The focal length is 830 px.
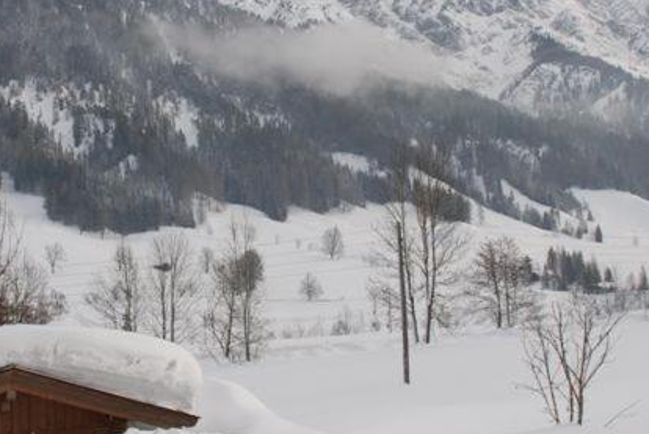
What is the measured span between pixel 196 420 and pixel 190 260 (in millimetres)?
62411

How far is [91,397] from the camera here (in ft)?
43.3

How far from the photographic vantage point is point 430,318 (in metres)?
32.1

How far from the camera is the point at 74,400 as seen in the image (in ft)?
42.9

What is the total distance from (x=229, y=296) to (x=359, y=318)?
50.1 feet

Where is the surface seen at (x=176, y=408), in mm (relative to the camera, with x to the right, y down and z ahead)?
(-2500, 3212, 13856)

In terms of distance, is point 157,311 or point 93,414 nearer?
point 93,414

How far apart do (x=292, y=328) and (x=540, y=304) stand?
15682mm

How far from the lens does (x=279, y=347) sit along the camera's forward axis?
41.0 meters

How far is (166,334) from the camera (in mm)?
44599

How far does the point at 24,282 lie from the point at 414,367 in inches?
1066

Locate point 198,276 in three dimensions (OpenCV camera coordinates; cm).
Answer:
(-966, 454, 6269)

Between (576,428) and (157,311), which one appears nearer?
(576,428)

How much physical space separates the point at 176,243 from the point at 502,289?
2870cm

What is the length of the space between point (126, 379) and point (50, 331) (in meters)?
1.48

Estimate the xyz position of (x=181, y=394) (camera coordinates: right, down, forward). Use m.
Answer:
(-2.43, 2.99, 13.93)

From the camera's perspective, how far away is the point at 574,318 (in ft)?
105

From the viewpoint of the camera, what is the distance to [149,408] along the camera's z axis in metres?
13.7

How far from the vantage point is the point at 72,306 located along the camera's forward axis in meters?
57.1

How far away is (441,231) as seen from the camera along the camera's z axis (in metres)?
35.4
